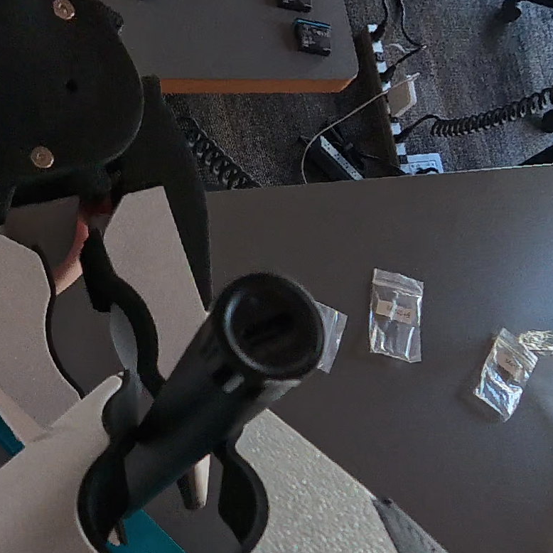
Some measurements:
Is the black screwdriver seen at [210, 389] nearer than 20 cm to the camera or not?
yes

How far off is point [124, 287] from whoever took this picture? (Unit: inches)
approx. 6.9 in

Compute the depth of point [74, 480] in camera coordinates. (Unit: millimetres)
approx. 89 mm

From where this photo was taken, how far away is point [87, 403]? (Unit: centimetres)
approx. 11.4 cm

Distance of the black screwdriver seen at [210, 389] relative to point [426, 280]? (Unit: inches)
approx. 15.1 in

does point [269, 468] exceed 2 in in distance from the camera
yes

